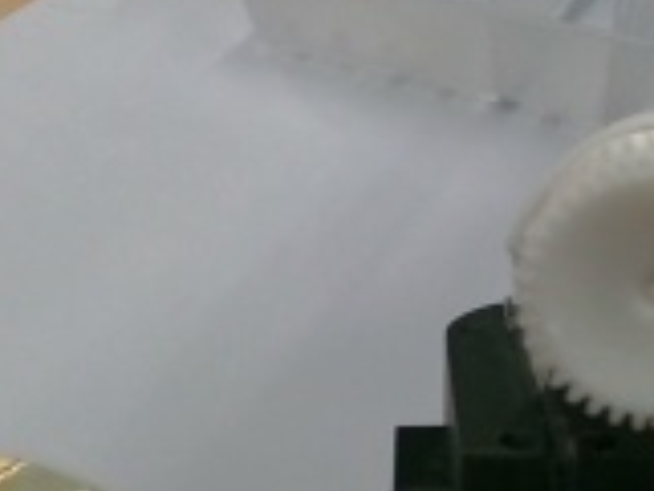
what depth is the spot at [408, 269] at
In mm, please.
318mm
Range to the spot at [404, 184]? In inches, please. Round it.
14in
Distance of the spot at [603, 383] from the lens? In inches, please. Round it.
3in
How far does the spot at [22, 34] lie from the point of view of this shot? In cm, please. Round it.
47cm
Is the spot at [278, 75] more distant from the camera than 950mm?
No
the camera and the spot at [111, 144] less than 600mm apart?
Yes
